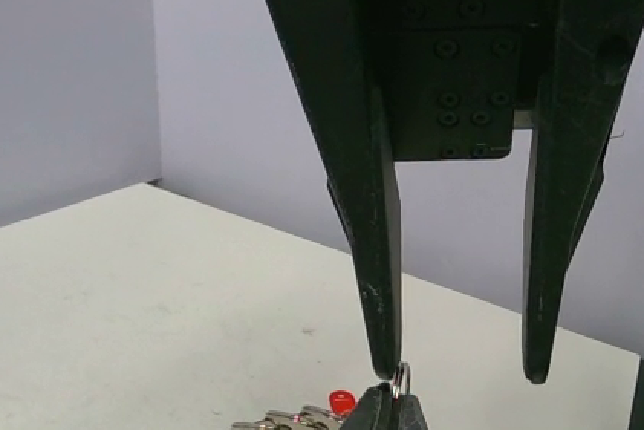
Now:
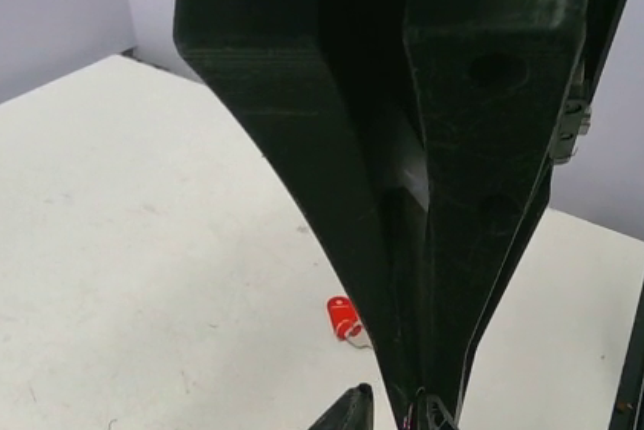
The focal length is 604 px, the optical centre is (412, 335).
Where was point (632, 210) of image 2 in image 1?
[619, 326]
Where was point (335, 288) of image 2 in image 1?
[337, 383]
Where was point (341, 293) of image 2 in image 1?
[343, 388]
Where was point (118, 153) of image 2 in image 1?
[136, 261]
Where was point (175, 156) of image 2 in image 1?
[189, 265]
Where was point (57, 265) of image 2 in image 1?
[68, 352]
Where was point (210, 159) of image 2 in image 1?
[222, 269]
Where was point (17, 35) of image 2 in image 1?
[57, 161]
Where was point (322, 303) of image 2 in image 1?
[324, 396]
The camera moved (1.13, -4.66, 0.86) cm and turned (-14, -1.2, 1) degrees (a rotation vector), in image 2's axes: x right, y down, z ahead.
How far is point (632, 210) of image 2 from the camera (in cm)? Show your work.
Match in image 1: (619, 326)
Lens distortion: small
With the camera's turn undone = (619, 326) rotated by (14, 1.2, -1) degrees = (639, 170)
Parallax in y = 170 - 210 = -40 px
Pixels from centre = 170 - 335 = -165 px
Depth = (focal length · move down - pixels from centre · move ahead) / parallax = (604 · (-4.66) - (-165) · 0.86) / (-40) = (-2814.64 - (-141.9)) / (-40) = -2672.74 / (-40) = 66.8 cm
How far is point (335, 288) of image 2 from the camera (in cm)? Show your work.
Match in image 1: (337, 383)
Lens distortion: small
With the camera's turn undone = (337, 383) rotated by (14, 1.2, -1) degrees = (349, 236)
Parallax in y = 236 - 288 = -52 px
Pixels from centre = 236 - 335 = -99 px
Depth = (focal length · move down - pixels from centre · move ahead) / parallax = (604 · (-4.66) - (-99) · 0.86) / (-52) = (-2814.64 - (-85.14)) / (-52) = -2729.5 / (-52) = 52.5 cm
